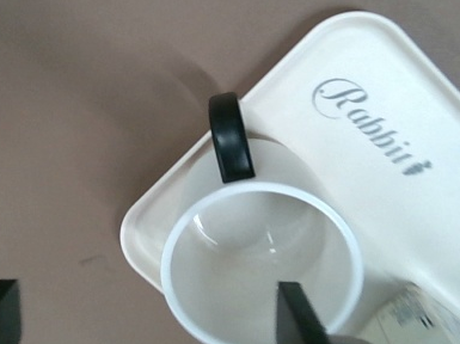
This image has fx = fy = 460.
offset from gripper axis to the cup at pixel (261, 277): Right 6 cm / down 4 cm.
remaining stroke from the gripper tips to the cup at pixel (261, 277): 12 cm.
